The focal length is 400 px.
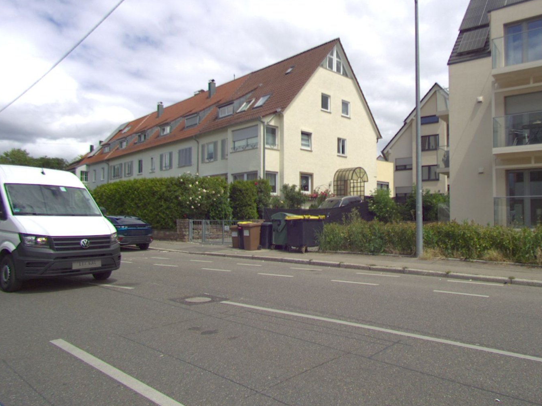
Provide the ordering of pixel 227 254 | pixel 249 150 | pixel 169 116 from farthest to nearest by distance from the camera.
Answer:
pixel 169 116
pixel 249 150
pixel 227 254

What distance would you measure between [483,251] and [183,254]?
436 inches

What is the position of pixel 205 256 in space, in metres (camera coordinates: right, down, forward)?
(-2.47, 1.98, 15.53)

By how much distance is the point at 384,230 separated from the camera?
42.6ft

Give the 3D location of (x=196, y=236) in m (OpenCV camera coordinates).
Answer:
(-3.69, 1.63, 20.57)

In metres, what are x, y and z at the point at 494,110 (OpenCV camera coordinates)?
(8.15, -3.28, 14.04)

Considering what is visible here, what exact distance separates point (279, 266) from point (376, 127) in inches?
923

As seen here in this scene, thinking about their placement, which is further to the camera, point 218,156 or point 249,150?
point 218,156

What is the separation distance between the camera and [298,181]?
87.7 ft

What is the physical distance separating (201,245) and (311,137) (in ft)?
39.8

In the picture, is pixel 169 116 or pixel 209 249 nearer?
pixel 209 249

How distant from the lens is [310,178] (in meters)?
27.7

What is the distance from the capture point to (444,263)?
10955mm

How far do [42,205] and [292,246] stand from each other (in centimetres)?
789

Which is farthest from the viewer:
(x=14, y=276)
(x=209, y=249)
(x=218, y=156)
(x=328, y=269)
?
(x=218, y=156)

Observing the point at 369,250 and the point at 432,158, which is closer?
the point at 369,250

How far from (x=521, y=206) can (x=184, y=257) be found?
12.9 meters

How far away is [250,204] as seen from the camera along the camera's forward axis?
22.6m

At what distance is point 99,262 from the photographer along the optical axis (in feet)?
30.2

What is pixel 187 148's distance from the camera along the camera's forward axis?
1383 inches

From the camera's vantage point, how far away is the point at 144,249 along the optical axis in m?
18.3

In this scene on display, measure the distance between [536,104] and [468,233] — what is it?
6.50 metres

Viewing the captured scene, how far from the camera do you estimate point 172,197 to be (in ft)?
68.7
